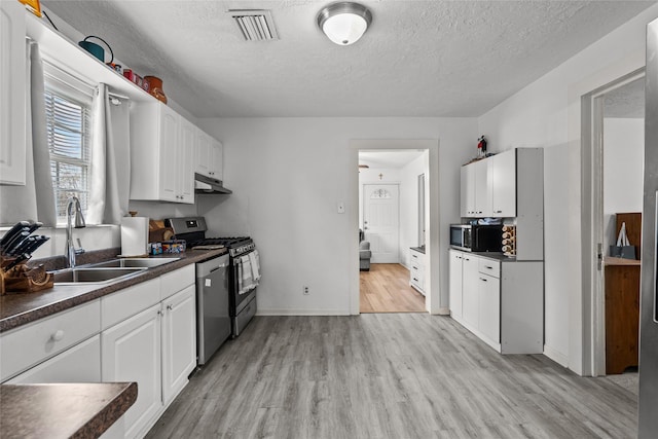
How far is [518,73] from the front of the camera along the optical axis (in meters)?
2.86

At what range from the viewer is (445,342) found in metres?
3.14

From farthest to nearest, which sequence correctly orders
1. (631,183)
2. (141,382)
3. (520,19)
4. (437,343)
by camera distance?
1. (631,183)
2. (437,343)
3. (520,19)
4. (141,382)

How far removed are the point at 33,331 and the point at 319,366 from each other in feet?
6.57

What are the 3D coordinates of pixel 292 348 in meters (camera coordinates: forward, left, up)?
(3.03, 0.34, -1.21)

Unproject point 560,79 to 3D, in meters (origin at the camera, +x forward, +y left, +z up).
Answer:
(2.71, -1.96, 1.18)

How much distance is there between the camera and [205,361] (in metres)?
2.58

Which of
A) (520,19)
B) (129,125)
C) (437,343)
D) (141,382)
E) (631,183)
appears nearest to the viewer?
(141,382)

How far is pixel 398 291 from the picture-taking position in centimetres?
529

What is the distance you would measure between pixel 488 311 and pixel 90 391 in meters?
3.25

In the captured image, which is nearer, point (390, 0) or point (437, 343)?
point (390, 0)

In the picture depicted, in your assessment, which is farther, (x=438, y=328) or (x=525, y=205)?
(x=438, y=328)

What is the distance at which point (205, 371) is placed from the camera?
256 cm

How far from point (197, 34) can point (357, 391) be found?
8.94 feet

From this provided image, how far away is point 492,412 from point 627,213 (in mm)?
3106

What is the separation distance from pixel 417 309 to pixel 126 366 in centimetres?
346

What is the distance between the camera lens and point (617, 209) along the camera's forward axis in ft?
12.2

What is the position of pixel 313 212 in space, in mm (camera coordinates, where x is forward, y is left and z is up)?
(4074, 203, 92)

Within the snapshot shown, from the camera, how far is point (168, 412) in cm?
203

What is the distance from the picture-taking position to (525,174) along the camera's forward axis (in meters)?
2.91

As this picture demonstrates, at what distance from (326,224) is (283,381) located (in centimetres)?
206

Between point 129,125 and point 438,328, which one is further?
point 438,328

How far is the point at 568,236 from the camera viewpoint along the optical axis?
8.64 ft
